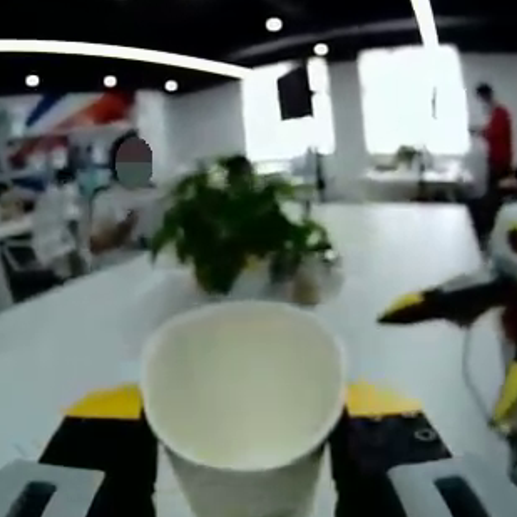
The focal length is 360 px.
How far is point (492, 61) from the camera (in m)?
3.824
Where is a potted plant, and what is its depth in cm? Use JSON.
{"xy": [228, 225], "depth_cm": 70.3}
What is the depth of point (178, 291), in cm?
94.5
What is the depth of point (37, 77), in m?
4.516
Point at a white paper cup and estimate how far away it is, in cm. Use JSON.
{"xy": [243, 378], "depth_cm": 11.9}
